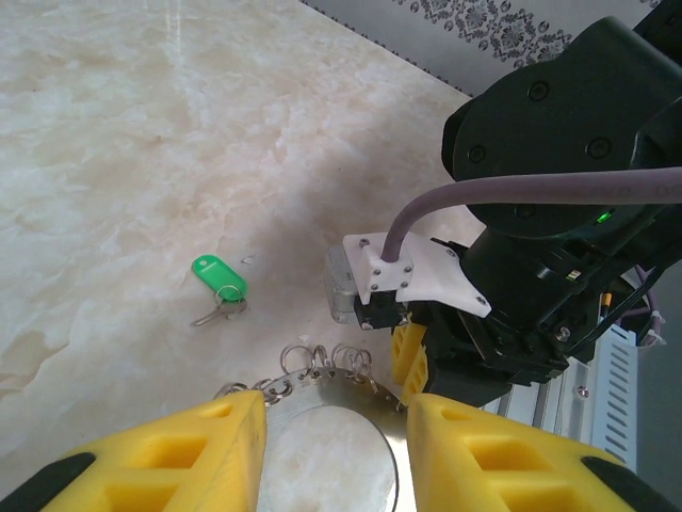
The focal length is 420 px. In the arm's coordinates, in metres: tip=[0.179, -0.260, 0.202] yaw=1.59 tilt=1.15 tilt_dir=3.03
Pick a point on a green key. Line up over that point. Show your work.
Green key: at (228, 285)
Going straight down, the gripper lands: below the image
Offset right in the image ≈ -0.031 m
Offset up in the image ≈ 0.149 m
Image right, in the arm's axes = (cos(yaw), sin(yaw)) = (cos(1.59), sin(1.59)) = (-0.019, 1.000)
Image up, in the arm's axes = (-sin(yaw), cos(yaw)) = (-1.000, -0.019)
Move = offset right × image right + offset up × image up = -0.031 × (-0.019, 1.000) + 0.149 × (-1.000, -0.019) = (-0.148, -0.034) m
Goal = tip + move = (0.179, -0.260) + (-0.148, -0.034) = (0.031, -0.294) m
Distance to move = √((-0.148)² + (-0.034)²) = 0.152 m
Lined up already (within 0.02 m)? 0.152 ≥ 0.02, so no
